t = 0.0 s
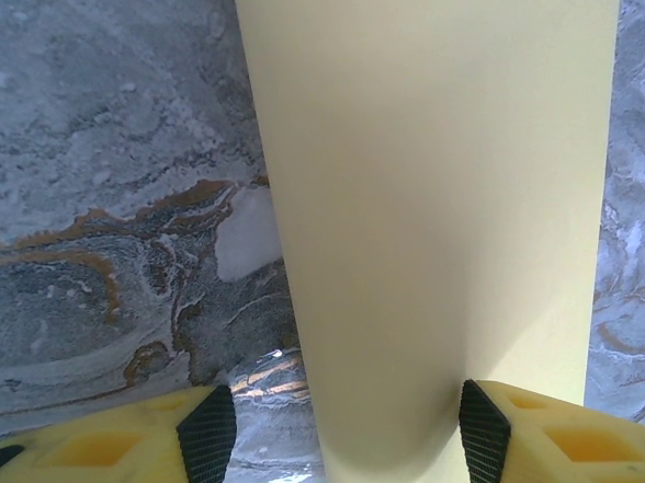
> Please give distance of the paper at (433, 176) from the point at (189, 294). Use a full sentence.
The vector from the paper at (433, 176) to the point at (189, 294) has a length of 54 mm.
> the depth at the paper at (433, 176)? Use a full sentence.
Looking through the camera, the paper at (433, 176) is about 89 mm away.
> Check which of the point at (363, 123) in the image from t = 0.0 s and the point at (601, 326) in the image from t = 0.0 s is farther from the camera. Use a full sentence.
Ranking the point at (363, 123) in the image from t = 0.0 s and the point at (601, 326) in the image from t = 0.0 s by depth, the farther comes out as the point at (601, 326) in the image from t = 0.0 s.
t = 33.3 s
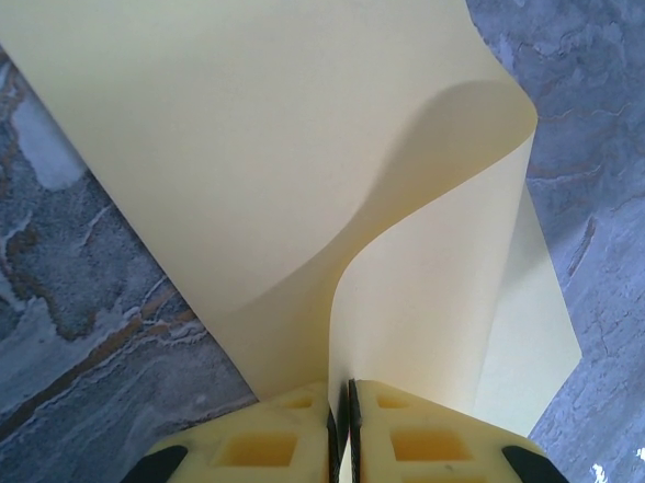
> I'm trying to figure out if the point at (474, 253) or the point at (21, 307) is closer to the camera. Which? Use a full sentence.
Between the point at (474, 253) and the point at (21, 307), the one more in the foreground is the point at (21, 307).
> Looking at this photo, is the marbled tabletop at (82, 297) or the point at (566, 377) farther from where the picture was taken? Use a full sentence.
Between the marbled tabletop at (82, 297) and the point at (566, 377), the one lying at greater depth is the point at (566, 377).
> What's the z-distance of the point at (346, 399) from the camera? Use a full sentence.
The point at (346, 399) has a depth from the camera of 94 mm.
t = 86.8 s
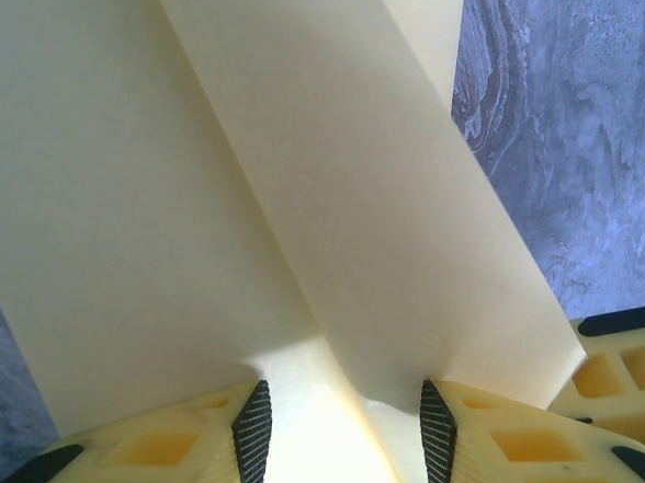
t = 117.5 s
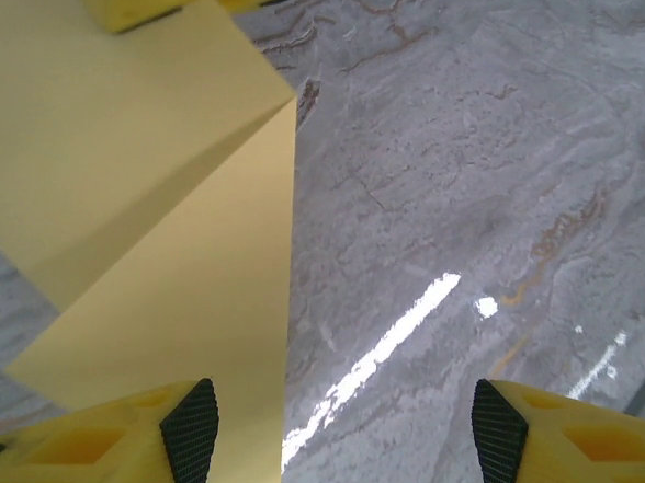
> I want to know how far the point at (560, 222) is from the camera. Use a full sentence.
The estimated depth of the point at (560, 222) from the camera is 188 mm.
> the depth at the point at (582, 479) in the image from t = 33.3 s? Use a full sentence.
From where the picture was taken, the point at (582, 479) in the image from t = 33.3 s is about 157 mm away.
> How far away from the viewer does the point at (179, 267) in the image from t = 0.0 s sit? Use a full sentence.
The distance from the camera to the point at (179, 267) in the image from t = 0.0 s is 81 mm.
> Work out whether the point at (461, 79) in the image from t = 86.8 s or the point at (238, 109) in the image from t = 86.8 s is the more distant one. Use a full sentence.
Of the point at (461, 79) in the image from t = 86.8 s and the point at (238, 109) in the image from t = 86.8 s, the one farther from the camera is the point at (461, 79) in the image from t = 86.8 s.
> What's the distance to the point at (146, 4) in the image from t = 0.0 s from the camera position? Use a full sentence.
The image puts the point at (146, 4) in the image from t = 0.0 s at a depth of 68 mm.
